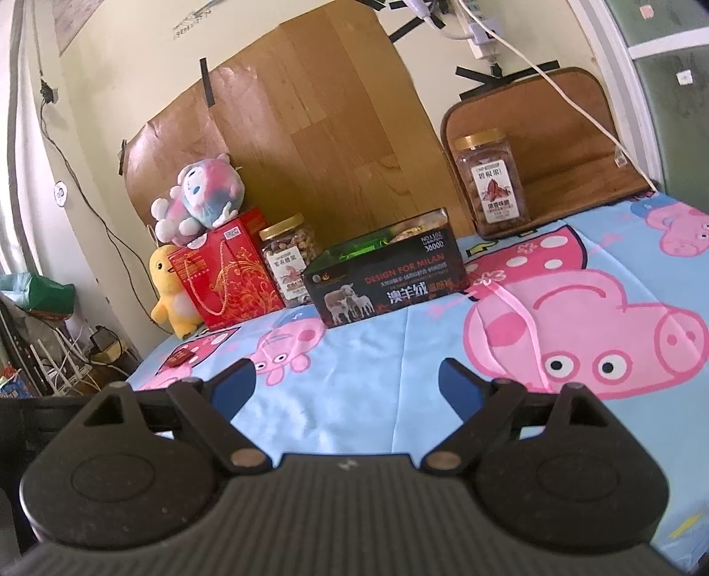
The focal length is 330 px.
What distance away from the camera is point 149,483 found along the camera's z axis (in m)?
0.043

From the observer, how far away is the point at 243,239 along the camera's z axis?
58.0 centimetres

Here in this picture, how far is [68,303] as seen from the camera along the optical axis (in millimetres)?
734

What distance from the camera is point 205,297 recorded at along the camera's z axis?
2.120 feet

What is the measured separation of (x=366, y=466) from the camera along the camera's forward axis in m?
0.054

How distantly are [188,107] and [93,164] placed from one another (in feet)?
1.370

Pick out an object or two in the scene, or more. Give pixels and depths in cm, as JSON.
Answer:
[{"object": "black open box", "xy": [390, 279], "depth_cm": 39.6}, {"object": "small red snack packet", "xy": [180, 357], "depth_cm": 58.5}, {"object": "nut jar", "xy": [288, 261], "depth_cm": 57.2}, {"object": "red gift box", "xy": [226, 274], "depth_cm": 61.6}, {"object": "yellow plush", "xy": [171, 292], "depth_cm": 67.5}, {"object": "pink plush", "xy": [200, 199], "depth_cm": 57.9}]

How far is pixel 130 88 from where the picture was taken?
0.624 meters

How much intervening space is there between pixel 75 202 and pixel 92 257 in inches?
6.92

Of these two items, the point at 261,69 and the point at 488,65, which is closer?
the point at 488,65

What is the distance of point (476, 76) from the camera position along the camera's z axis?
49.1 centimetres

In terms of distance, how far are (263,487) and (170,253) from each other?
0.719 meters

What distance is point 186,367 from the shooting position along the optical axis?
1.740ft

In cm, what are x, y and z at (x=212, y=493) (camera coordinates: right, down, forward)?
(-2.3, 3.6, 4.5)

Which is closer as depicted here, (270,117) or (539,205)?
(539,205)

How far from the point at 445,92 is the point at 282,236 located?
1.333ft

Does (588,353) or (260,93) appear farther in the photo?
(260,93)

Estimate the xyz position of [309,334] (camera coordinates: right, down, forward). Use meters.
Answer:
(-0.049, 0.071, 0.454)
